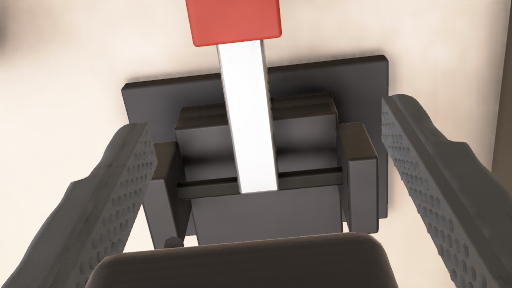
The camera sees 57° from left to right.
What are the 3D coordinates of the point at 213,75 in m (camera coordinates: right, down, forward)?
(-0.027, -0.044, 0.304)

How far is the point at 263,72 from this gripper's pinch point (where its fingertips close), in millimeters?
64

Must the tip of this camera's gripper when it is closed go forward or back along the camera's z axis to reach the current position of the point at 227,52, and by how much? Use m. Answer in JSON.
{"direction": "forward", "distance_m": 0.053}

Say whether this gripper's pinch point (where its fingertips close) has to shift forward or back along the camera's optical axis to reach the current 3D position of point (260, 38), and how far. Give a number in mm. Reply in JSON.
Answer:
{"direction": "forward", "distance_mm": 41}

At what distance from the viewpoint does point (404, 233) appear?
0.37m

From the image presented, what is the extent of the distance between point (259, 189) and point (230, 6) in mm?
99

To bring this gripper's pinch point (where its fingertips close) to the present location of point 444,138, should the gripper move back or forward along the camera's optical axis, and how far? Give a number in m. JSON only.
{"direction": "back", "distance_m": 0.038}

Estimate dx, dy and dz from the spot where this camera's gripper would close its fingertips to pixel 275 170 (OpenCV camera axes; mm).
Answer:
(7, 19, 81)

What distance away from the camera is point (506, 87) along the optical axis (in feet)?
0.99

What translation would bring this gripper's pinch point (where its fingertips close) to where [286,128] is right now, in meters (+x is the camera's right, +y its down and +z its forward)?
(0.014, -0.004, 0.106)

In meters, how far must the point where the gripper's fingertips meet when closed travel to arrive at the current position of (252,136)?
0.07

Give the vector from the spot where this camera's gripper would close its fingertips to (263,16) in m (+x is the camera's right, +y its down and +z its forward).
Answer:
(0.000, -0.050, 0.036)

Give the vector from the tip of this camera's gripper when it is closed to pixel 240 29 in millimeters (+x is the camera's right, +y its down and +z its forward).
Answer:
(-10, -45, 39)

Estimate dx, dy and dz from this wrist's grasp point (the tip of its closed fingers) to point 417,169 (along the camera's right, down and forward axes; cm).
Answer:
(3.9, 1.1, -4.4)

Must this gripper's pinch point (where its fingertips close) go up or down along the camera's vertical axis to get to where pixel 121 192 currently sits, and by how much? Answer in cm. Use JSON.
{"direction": "down", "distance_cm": 1.8}

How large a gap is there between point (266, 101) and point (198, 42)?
0.04 metres

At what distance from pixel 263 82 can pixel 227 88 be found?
1.8 cm

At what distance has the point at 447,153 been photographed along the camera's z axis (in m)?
0.12

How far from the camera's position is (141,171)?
0.15m

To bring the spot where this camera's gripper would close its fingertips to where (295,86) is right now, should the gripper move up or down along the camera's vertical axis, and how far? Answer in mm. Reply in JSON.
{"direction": "up", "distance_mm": 32}
